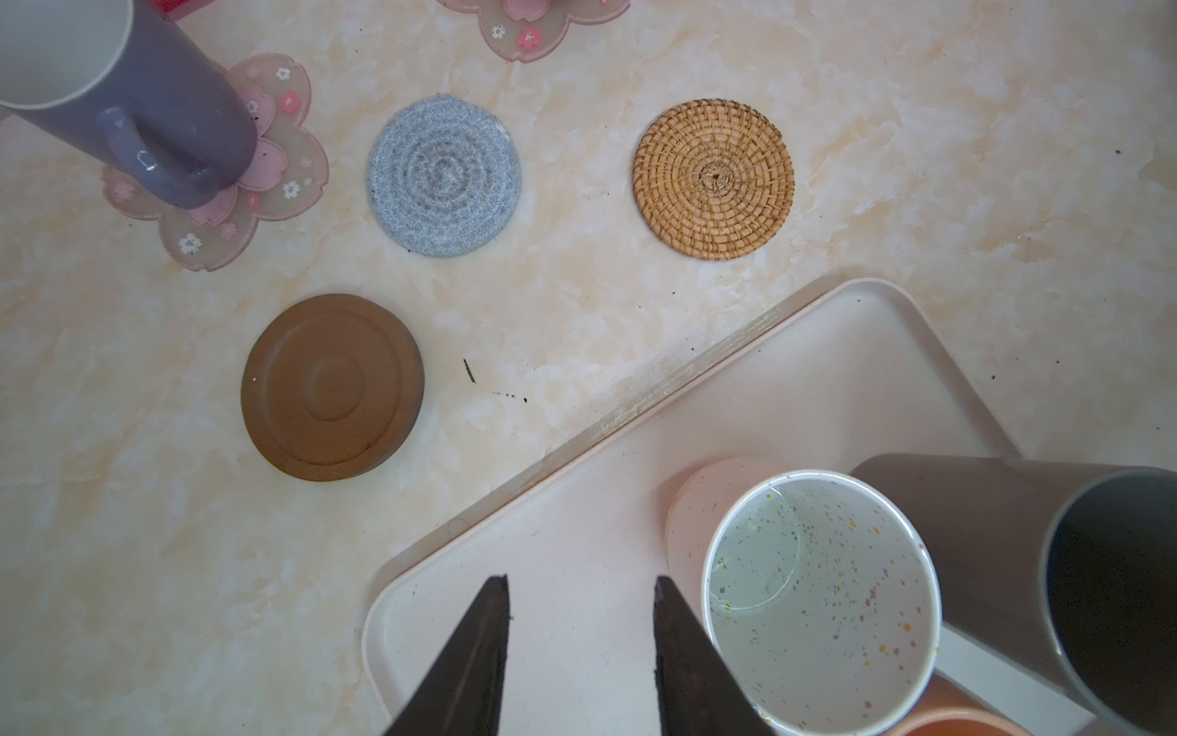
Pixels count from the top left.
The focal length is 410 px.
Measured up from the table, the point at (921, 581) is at 0.094 m.
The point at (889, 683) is 0.088 m above the table.
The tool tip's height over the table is 0.161 m.
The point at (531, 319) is 0.000 m above the table.
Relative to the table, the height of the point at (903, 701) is 0.095 m.
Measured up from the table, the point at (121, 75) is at 0.084 m.
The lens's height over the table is 0.262 m.
